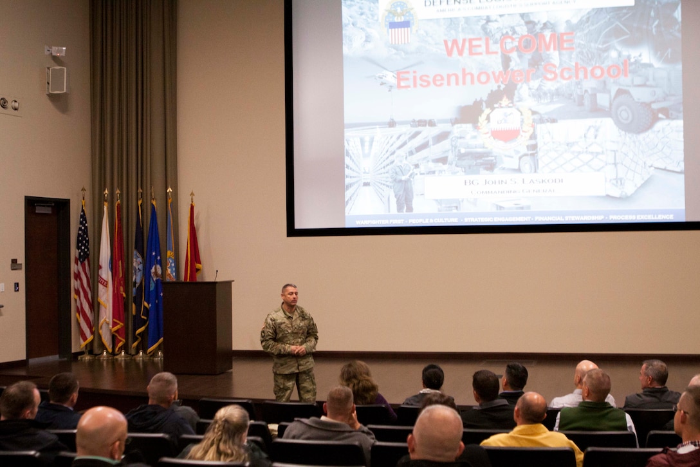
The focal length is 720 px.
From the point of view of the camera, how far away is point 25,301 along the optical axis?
8922mm

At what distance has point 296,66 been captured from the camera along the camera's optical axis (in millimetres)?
9297

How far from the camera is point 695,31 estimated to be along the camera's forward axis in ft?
26.5

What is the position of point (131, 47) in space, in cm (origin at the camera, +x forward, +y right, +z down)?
(983, -297, -252)

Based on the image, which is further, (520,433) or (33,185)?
(33,185)

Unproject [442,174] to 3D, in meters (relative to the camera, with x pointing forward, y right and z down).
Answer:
(8.58, 1.09, -0.69)

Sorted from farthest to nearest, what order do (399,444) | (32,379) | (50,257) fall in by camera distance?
(50,257) → (32,379) → (399,444)

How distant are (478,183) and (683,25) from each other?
285 cm

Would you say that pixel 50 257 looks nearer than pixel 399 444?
No

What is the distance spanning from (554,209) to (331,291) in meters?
2.91

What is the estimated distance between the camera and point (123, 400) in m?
7.04

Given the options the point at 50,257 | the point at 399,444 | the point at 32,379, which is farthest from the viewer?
the point at 50,257

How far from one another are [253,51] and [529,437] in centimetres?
743

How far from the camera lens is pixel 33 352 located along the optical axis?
30.0 feet

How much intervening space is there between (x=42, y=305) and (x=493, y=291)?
572 cm

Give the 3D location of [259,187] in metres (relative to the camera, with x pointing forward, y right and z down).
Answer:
(9.48, -1.18, -0.61)

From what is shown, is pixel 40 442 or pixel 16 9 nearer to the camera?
pixel 40 442

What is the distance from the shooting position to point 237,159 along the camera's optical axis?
9.59 m

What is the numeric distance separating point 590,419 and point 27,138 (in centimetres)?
775

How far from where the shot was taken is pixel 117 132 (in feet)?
32.3

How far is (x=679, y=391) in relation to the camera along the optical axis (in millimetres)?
6477

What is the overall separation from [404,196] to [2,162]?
15.8 feet

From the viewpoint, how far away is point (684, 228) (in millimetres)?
8094
